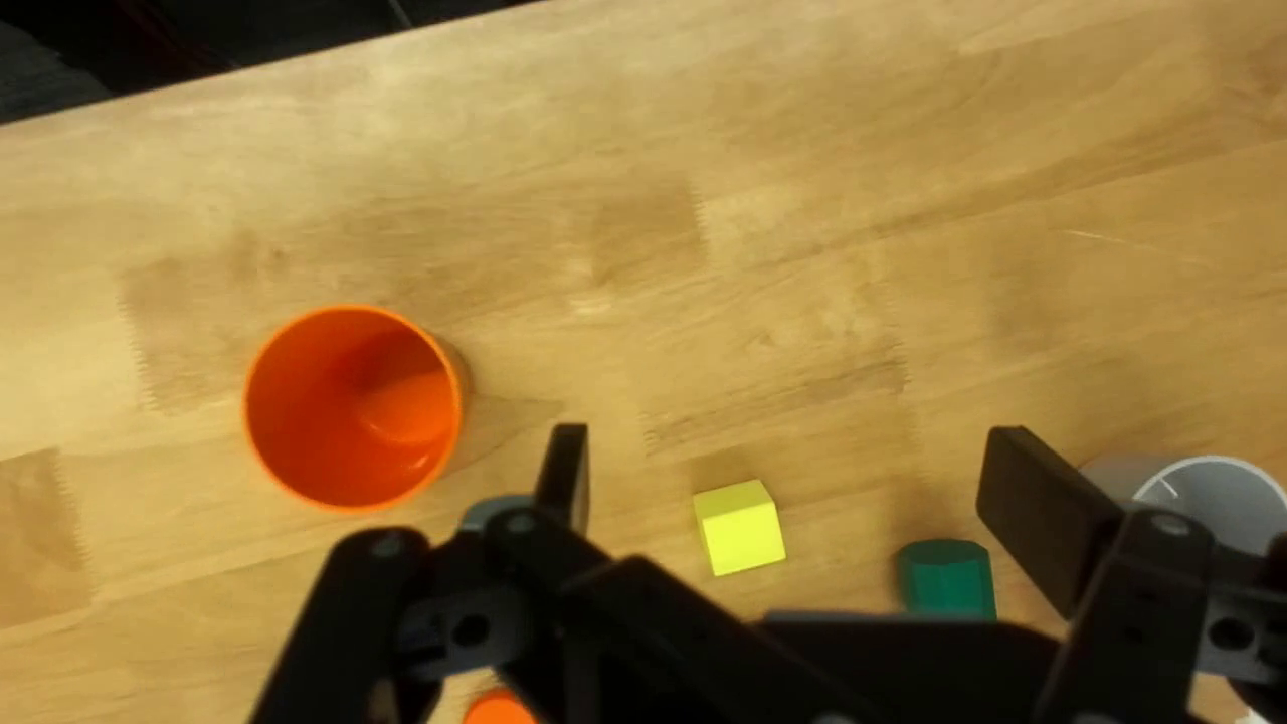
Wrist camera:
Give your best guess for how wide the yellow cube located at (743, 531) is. 3.6 centimetres.
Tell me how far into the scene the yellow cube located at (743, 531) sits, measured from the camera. 33.2 centimetres.
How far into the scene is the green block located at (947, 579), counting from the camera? 33.2 centimetres.
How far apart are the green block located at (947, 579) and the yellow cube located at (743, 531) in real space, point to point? 9.4 centimetres.
